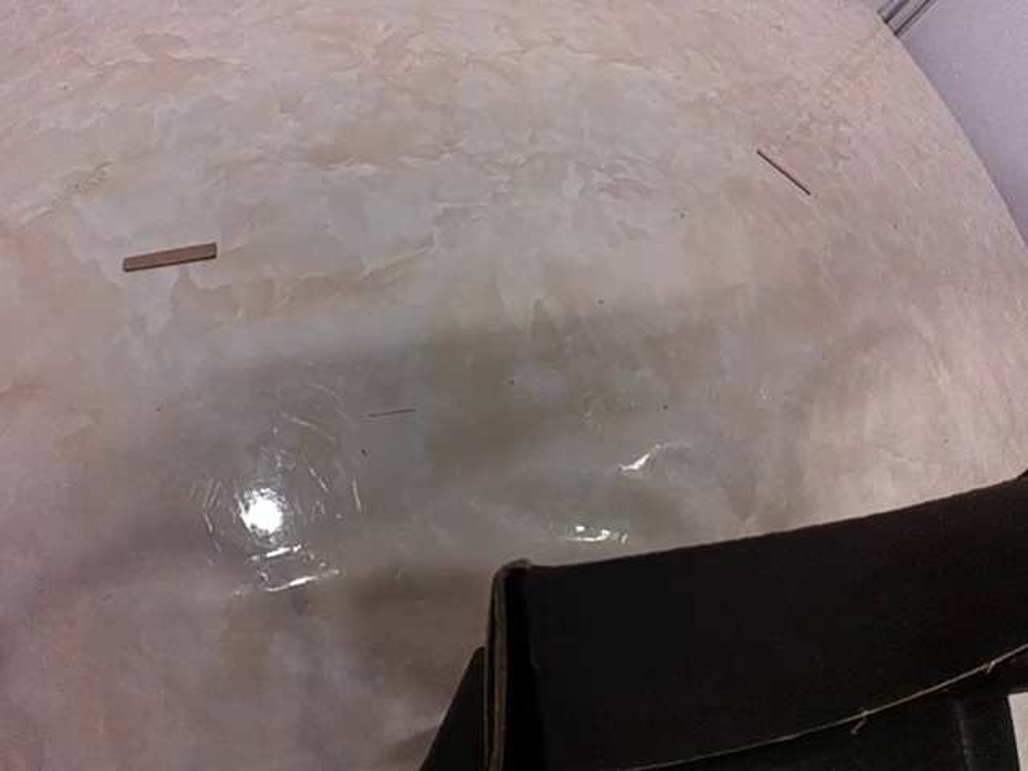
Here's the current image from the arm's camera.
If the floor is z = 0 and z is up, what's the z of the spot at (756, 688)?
Its height is 3.8 in.

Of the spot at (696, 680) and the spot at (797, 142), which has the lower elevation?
The spot at (797, 142) is lower.

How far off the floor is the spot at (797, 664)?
It's 3.8 in up.

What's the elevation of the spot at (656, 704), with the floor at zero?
Its height is 3.7 in.

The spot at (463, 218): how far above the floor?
Its height is 0.0 in.

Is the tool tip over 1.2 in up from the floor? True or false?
true

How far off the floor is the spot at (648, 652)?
It's 3.6 in up.

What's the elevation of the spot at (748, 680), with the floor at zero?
Its height is 3.8 in.

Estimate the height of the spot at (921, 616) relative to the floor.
Its height is 4.0 in.

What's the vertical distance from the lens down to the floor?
It's 5.9 in up.

